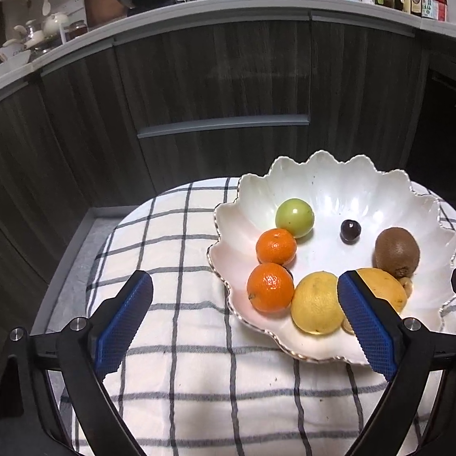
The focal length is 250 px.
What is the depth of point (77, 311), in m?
0.73
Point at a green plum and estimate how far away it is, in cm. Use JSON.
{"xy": [295, 218], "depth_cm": 29.0}
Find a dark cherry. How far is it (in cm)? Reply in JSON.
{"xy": [350, 230], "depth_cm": 29.2}
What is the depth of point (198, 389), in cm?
19.0
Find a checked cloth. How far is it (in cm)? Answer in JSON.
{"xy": [175, 254], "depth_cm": 32.2}
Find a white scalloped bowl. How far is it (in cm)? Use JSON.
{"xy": [337, 189], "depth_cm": 35.1}
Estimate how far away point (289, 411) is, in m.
0.17
